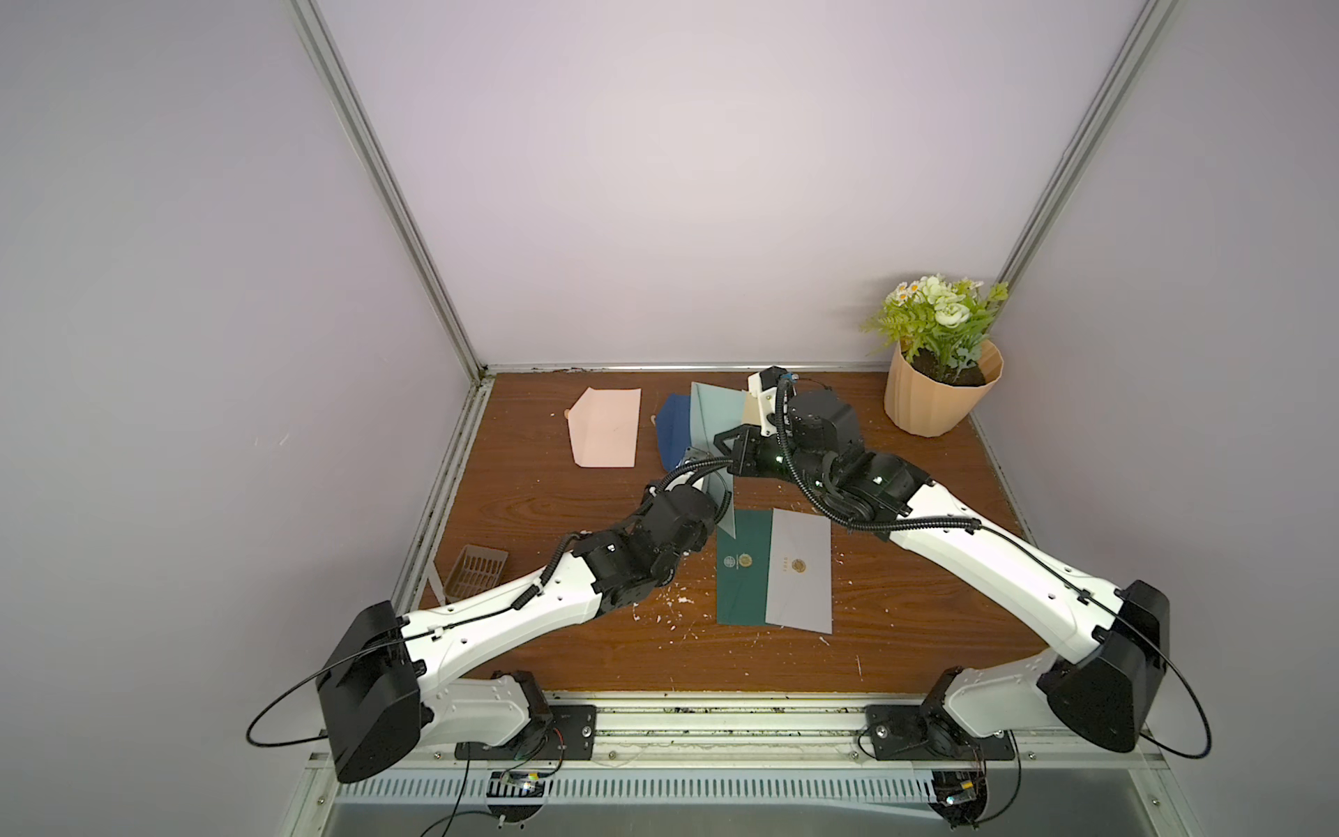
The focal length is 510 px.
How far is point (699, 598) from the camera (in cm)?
88.0
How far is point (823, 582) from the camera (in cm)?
89.9
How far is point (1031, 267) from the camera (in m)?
1.00
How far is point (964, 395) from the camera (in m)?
1.00
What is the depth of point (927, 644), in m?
0.83
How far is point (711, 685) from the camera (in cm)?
79.5
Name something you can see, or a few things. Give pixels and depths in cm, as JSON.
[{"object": "pink envelope", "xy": [604, 423], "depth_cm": 112.9}, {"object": "green plant white flowers", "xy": [941, 319], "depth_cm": 89.9}, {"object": "ribbed terracotta plant pot", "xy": [921, 404], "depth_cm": 100.9}]
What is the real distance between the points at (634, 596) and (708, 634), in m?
0.34
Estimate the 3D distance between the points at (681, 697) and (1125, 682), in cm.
59.0
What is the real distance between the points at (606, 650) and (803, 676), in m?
0.32
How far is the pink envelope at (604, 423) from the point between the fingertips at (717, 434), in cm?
45.7
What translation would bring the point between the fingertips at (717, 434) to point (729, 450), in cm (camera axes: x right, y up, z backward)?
1.4, -2.1, 3.5
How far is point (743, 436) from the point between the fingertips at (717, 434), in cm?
10.2
